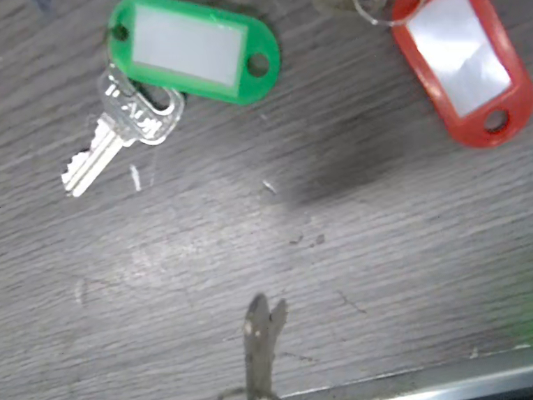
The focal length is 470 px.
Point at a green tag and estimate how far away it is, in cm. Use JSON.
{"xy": [184, 46], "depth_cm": 12.9}
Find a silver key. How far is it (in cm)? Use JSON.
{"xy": [133, 121], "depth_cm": 14.5}
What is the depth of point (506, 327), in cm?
15.5
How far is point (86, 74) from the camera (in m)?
0.141
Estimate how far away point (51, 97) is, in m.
0.146
